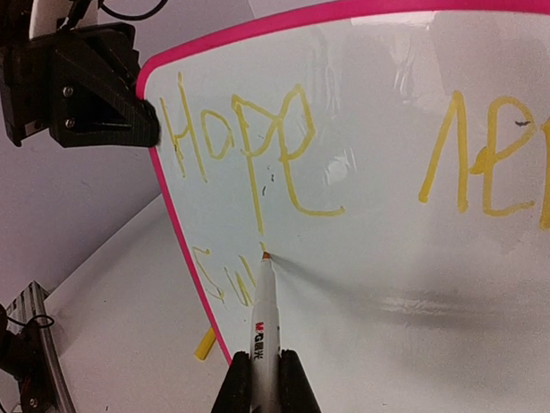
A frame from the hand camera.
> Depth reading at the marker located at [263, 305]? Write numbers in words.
twelve centimetres
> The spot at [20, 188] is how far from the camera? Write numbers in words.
forty-two centimetres
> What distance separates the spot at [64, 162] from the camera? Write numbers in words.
forty-eight centimetres
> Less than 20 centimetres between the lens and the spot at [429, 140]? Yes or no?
yes
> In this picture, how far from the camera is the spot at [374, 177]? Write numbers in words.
ten centimetres
